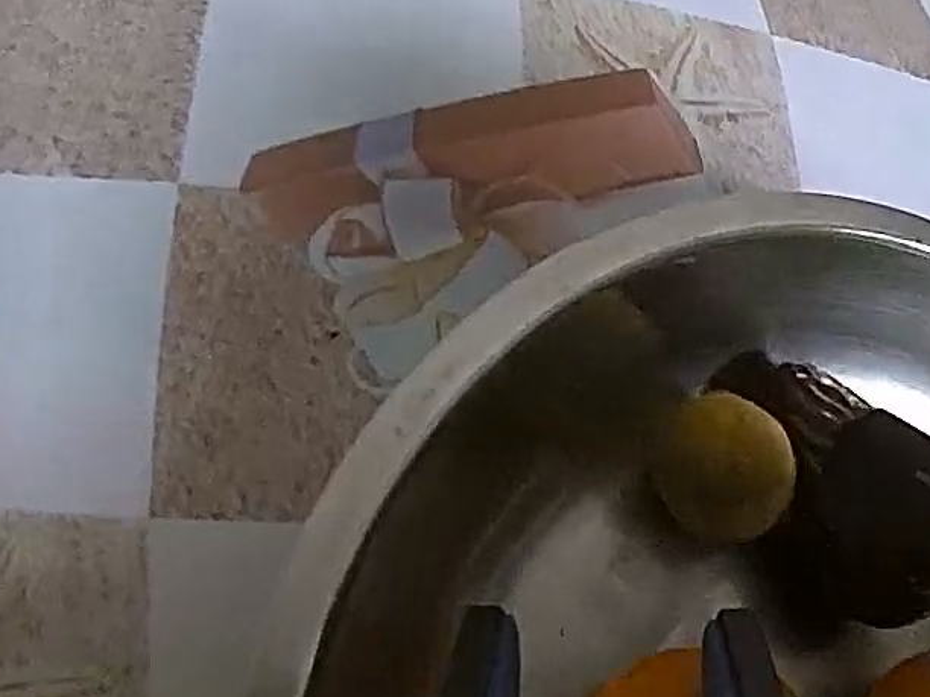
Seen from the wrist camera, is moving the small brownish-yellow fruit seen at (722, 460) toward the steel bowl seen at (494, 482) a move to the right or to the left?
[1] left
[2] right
[1] left

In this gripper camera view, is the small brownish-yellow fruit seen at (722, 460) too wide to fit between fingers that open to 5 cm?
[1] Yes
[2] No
[2] No

